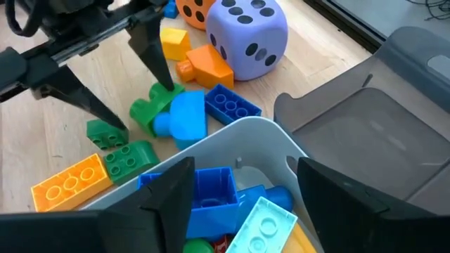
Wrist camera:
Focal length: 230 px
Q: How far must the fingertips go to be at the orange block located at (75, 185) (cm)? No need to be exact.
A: ~19 cm.
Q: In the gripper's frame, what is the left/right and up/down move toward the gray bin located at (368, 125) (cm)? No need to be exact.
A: 15 cm right, 3 cm down.
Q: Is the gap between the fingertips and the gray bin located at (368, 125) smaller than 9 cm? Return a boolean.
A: False
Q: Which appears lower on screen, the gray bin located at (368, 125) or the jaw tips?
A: The jaw tips.
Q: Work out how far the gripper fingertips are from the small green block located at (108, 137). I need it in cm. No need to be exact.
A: ~18 cm.
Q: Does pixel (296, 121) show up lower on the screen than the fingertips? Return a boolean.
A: False.
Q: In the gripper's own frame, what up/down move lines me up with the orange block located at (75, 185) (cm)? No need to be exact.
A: 7 cm down.
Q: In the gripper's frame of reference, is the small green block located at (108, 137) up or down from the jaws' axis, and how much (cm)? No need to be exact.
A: 4 cm down.
